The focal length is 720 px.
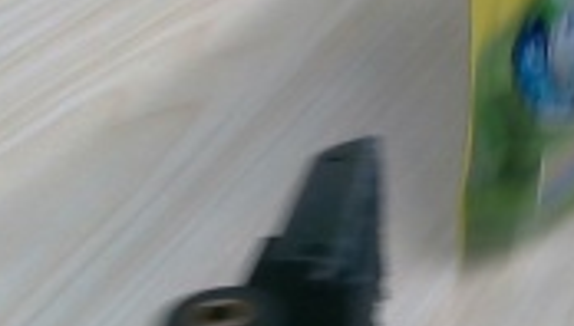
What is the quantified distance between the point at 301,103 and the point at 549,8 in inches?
4.24

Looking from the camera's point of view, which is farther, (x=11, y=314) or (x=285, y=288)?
(x=11, y=314)

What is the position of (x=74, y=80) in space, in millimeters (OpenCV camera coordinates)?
(-64, -26, 242)

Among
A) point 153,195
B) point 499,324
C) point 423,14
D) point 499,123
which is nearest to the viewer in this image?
point 499,123

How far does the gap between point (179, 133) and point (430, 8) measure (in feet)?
0.352

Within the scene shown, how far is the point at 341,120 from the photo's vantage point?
23.5cm

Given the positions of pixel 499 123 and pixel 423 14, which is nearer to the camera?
pixel 499 123

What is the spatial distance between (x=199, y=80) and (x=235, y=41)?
2.2 cm

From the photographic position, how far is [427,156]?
227 millimetres

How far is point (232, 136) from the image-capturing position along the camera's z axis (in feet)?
0.755

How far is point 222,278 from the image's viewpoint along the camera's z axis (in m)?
0.201

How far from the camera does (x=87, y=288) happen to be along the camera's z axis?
0.199m

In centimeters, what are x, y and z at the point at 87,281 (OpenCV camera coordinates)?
(-5.0, 3.1, 20.0)

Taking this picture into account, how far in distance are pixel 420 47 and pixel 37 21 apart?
5.04 inches

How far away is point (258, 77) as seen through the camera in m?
0.245

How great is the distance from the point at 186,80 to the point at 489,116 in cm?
11.6

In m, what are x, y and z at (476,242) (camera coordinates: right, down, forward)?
(0.053, 0.022, 0.196)

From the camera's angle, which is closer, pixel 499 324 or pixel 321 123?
pixel 499 324

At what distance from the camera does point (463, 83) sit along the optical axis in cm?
24.7

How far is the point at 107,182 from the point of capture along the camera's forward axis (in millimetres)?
219

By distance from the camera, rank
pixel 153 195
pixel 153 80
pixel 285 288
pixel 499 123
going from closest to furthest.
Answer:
pixel 285 288
pixel 499 123
pixel 153 195
pixel 153 80

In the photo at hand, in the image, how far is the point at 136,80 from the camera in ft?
0.795

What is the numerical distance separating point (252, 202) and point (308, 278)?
0.461 feet
